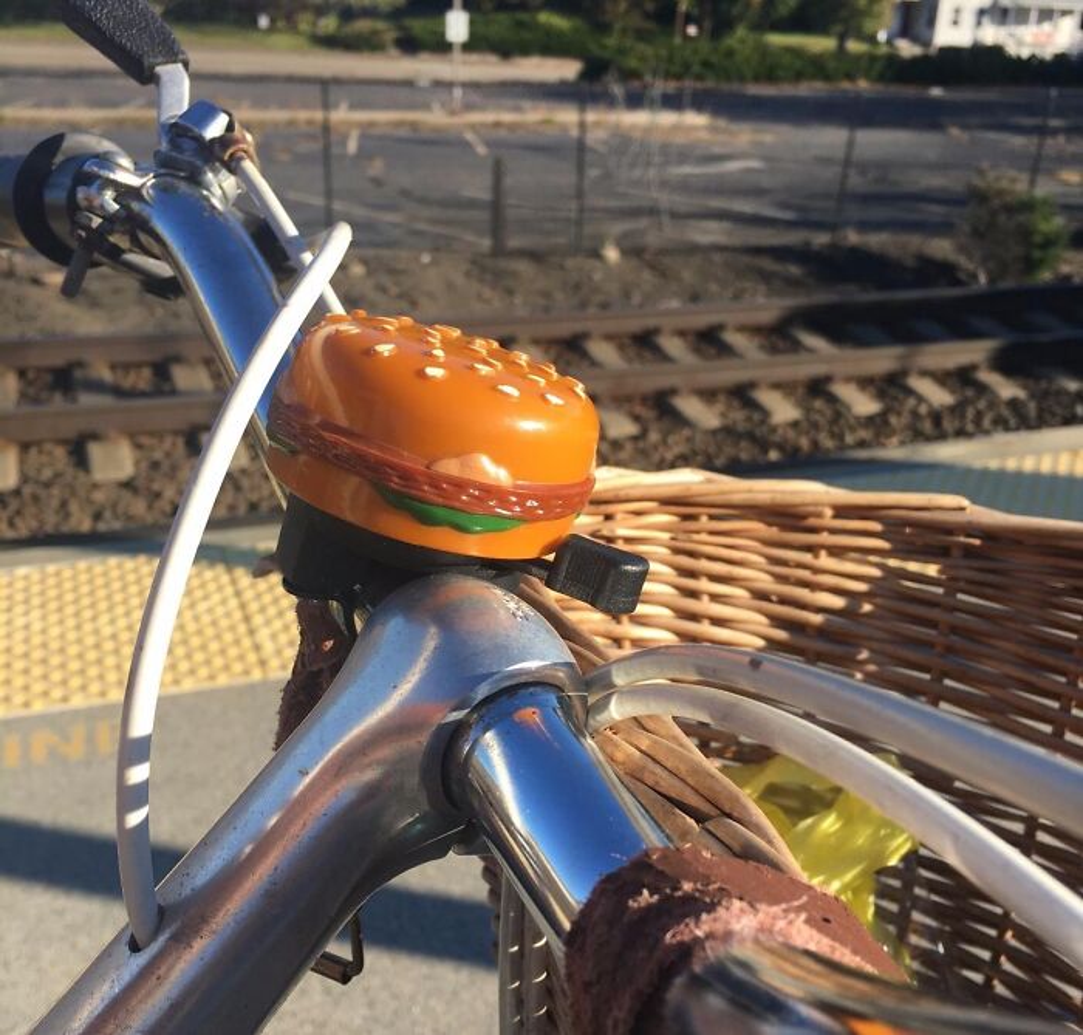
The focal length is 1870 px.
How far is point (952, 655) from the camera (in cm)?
55.0
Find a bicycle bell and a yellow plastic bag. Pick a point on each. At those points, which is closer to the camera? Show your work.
Bicycle bell: pixel (435, 464), depth ≈ 33.3 cm
Yellow plastic bag: pixel (828, 831), depth ≈ 49.6 cm
Comparison: 33.3 < 49.6
Closer to the camera: bicycle bell
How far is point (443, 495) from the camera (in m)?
0.333
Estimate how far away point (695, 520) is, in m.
0.552
